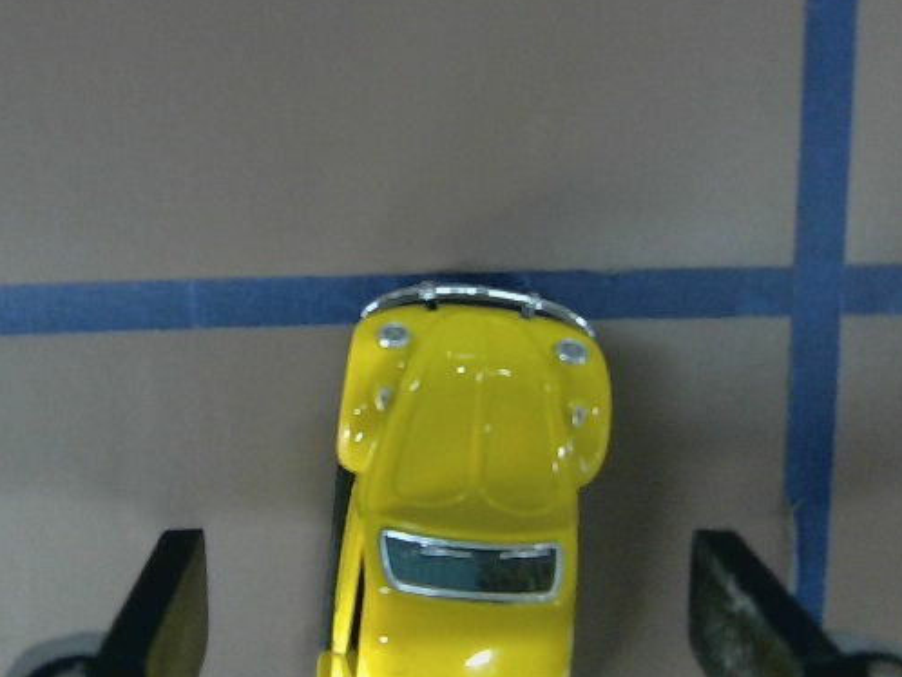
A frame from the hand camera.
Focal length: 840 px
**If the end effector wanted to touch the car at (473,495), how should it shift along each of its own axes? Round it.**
Right 0.00m; up 0.02m; back 0.03m.

